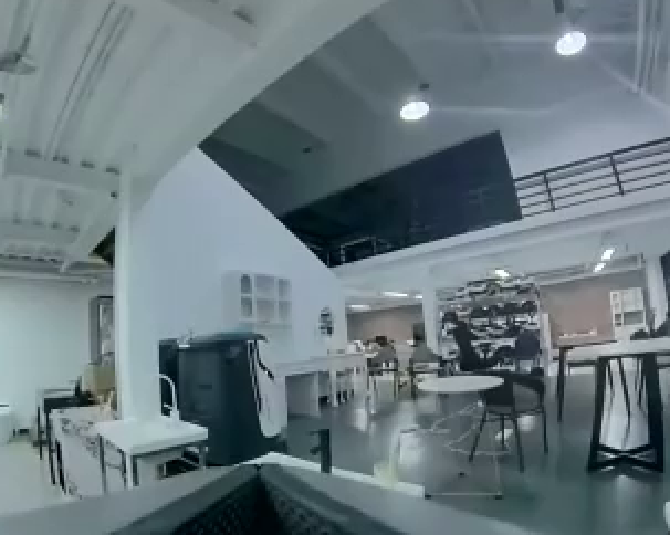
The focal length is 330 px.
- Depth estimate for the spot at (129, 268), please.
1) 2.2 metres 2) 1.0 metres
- 1
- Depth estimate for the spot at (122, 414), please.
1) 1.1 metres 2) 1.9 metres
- 2
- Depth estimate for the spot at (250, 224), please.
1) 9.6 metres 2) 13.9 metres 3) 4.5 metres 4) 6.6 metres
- 3
